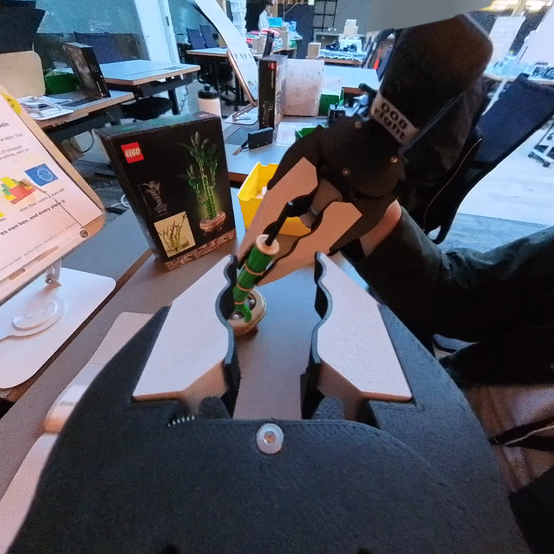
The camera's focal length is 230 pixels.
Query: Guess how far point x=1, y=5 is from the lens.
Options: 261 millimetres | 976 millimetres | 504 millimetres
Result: 976 millimetres
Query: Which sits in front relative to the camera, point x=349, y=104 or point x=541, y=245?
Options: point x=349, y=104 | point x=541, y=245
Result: point x=541, y=245
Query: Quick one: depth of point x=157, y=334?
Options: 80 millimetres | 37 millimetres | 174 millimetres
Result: 80 millimetres
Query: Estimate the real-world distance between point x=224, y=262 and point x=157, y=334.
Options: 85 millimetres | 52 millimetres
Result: 52 millimetres
